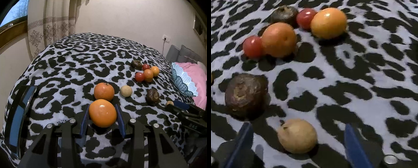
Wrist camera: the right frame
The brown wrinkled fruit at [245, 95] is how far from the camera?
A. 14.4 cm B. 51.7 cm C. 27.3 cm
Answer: A
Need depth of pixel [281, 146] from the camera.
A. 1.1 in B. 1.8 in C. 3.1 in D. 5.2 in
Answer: D
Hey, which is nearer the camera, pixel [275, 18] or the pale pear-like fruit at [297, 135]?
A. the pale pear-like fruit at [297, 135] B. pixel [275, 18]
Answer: A
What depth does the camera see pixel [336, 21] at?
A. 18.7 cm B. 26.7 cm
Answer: A
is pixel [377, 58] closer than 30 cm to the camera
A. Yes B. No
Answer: A
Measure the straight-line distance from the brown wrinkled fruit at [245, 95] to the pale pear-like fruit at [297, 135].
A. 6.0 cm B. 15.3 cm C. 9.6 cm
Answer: A
